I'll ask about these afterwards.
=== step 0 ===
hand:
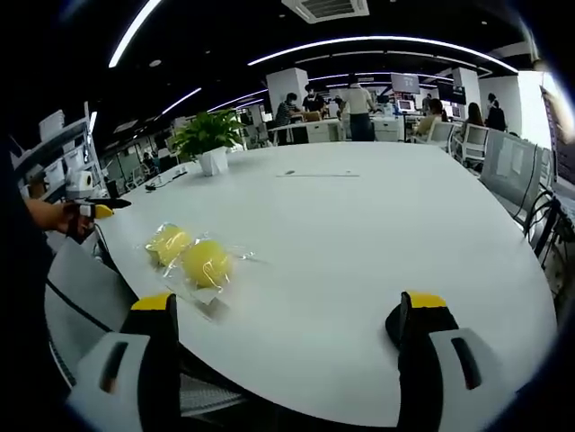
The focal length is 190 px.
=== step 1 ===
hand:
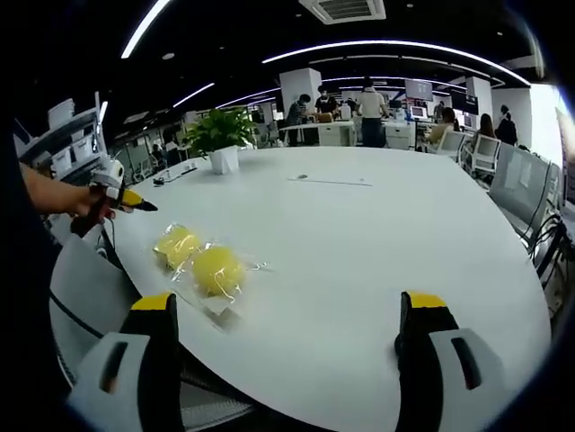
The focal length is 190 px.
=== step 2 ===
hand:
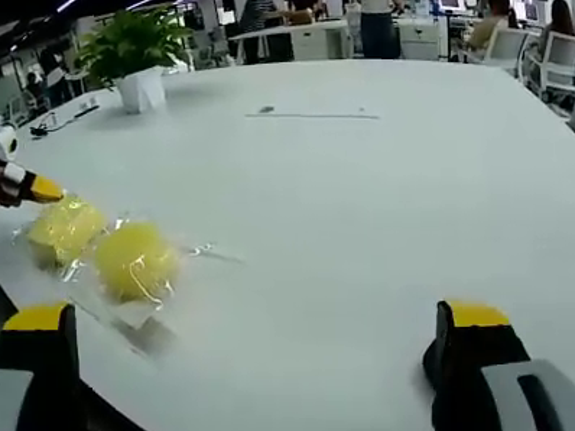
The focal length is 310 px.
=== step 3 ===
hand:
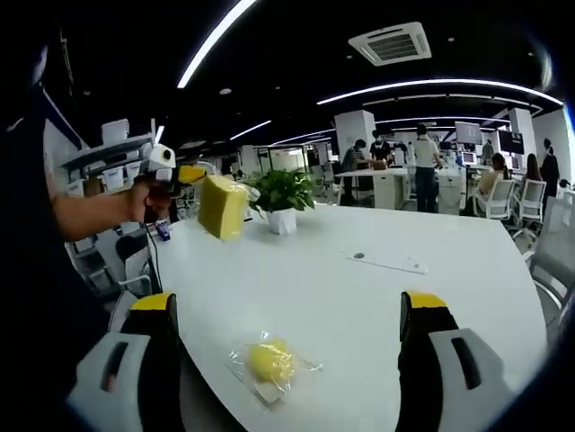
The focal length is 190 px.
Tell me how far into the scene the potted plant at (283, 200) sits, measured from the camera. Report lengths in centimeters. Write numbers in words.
Eighty-nine centimetres.

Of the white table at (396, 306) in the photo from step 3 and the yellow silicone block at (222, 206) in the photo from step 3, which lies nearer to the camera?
The yellow silicone block.

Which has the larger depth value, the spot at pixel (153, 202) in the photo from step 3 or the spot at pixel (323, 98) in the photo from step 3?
The spot at pixel (323, 98) in the photo from step 3.

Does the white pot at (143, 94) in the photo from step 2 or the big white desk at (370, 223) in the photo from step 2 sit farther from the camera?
The white pot.

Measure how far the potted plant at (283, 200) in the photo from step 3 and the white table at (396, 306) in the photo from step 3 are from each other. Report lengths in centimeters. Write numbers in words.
Sixty-six centimetres.

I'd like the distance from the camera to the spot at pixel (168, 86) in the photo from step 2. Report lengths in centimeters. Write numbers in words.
One hundred ten centimetres.

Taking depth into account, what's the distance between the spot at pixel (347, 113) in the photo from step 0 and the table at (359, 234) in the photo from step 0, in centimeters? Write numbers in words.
Two hundred eighty centimetres.

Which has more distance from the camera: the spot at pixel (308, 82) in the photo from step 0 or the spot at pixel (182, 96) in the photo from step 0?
The spot at pixel (308, 82) in the photo from step 0.

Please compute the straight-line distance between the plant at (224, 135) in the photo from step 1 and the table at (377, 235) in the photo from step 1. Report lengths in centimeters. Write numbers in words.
Seventy-seven centimetres.

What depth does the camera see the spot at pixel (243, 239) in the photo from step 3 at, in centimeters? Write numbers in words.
Ninety-eight centimetres.

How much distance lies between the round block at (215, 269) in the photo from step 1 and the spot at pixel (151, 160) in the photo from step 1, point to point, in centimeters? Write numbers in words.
Six hundred seventy-eight centimetres.

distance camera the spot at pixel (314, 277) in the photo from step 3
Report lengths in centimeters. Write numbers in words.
Fifty-six centimetres.

